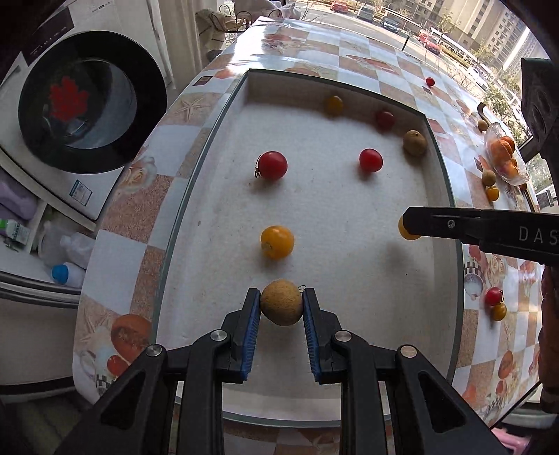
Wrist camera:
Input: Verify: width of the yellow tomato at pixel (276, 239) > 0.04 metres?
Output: no
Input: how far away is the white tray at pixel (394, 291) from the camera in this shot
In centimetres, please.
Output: about 14.9 centimetres
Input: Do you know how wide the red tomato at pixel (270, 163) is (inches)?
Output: about 0.9 inches
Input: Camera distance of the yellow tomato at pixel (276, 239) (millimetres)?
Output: about 134 millimetres
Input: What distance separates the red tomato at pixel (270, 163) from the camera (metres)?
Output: about 0.152 metres
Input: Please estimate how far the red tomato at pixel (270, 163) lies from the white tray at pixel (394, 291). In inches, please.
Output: about 5.4 inches
